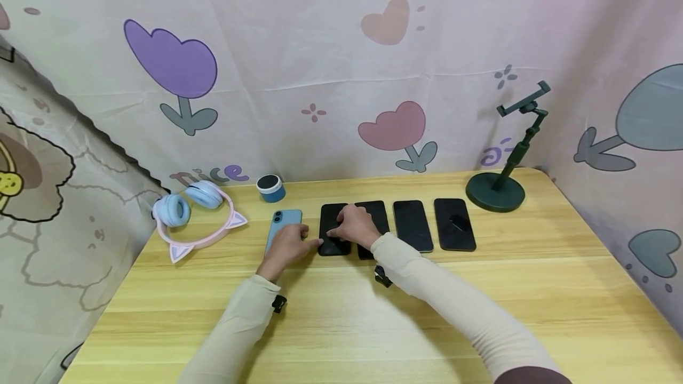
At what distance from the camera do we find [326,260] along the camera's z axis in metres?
0.523

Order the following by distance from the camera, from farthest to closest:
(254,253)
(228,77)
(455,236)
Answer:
(455,236)
(254,253)
(228,77)

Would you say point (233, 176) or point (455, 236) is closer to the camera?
point (233, 176)

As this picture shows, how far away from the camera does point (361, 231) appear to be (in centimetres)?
43.9

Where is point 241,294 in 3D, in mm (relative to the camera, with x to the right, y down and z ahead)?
(-159, 173, 369)

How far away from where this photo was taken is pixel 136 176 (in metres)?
0.585

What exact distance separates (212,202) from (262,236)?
0.163 meters

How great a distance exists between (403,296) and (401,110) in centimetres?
41.5

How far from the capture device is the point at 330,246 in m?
0.547

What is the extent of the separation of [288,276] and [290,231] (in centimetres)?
10.7

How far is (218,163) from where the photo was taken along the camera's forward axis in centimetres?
63.1

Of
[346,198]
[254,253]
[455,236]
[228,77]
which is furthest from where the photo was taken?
[455,236]

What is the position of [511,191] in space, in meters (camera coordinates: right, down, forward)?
(0.381, 0.002, 0.575)

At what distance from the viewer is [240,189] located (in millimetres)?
688

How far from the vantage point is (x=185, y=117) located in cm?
51.8

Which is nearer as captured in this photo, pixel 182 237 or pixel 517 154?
pixel 517 154

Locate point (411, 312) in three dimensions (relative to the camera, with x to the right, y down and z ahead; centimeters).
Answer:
(11.4, 24.4, 44.7)

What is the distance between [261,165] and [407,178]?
15.25 inches

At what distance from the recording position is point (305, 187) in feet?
2.225

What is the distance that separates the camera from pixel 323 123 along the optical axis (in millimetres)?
549

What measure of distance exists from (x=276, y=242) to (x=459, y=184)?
47.5cm

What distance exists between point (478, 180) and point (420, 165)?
15.0 cm

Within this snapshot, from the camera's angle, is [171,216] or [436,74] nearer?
[436,74]
